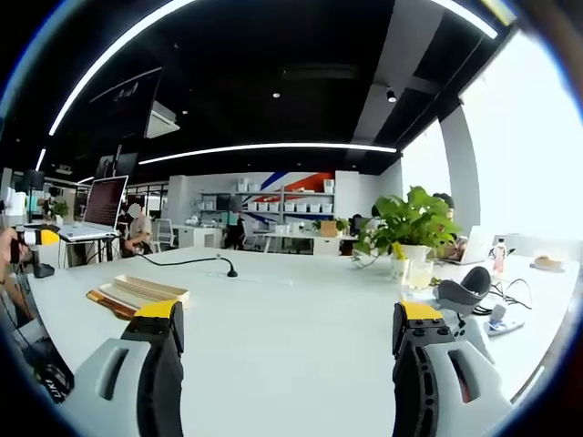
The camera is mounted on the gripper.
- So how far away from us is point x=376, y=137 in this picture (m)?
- Somewhere near 3.520 metres.
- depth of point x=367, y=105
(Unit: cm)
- Depth: 232.0 centimetres.
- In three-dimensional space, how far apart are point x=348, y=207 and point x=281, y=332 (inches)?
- Just about 193.3 inches.
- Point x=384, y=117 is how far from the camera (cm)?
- Its depth is about 260.9 centimetres.
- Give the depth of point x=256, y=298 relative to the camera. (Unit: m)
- Roughly 0.457 metres.
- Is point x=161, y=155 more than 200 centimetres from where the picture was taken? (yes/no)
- yes
